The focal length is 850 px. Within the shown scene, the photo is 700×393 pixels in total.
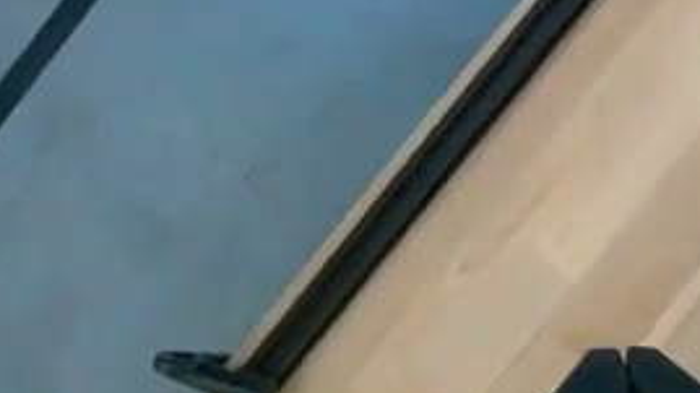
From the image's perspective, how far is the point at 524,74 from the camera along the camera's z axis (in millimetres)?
493

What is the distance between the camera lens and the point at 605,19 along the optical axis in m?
0.483

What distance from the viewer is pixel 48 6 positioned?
200.7cm

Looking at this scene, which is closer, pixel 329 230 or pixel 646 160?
pixel 646 160

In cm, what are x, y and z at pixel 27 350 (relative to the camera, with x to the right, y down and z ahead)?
(-61.2, 30.4, 180.3)

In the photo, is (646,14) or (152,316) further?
(152,316)

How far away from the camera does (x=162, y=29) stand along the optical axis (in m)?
1.846

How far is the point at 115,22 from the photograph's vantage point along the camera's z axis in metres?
1.907

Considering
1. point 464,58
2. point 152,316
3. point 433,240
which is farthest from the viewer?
point 152,316

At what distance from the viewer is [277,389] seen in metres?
0.513

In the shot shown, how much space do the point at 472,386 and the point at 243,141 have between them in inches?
49.70

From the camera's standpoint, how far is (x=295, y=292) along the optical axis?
1.703 ft

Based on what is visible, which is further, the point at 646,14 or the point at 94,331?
the point at 94,331

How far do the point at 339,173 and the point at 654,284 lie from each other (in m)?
1.154

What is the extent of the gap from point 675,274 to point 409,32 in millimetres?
1197

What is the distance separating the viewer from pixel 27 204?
6.213 feet

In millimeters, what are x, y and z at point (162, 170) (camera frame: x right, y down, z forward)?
(-348, -48, 1757)

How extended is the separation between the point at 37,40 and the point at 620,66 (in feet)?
5.693

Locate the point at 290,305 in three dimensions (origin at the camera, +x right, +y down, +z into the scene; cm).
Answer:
(-3.3, 6.5, 51.7)

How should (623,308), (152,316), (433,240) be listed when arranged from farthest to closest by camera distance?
(152,316) → (433,240) → (623,308)

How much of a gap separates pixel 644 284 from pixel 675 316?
0.079 feet

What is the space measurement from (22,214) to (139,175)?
28.3 cm

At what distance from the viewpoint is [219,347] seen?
1.597m
